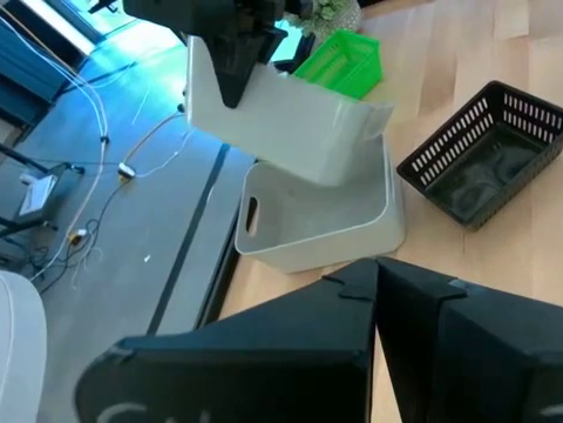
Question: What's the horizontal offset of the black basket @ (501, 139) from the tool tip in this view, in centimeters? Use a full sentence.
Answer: The lateral offset of the black basket @ (501, 139) from the gripper fingertips is 18.4 centimeters right.

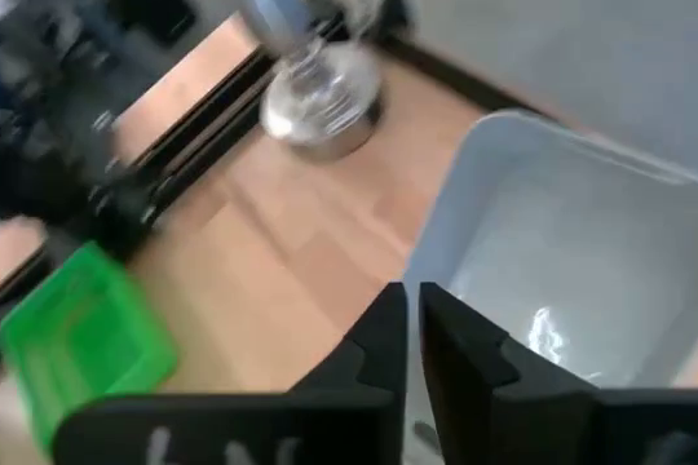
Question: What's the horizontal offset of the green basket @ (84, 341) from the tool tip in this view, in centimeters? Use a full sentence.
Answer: The lateral offset of the green basket @ (84, 341) from the gripper fingertips is 30.3 centimeters left.

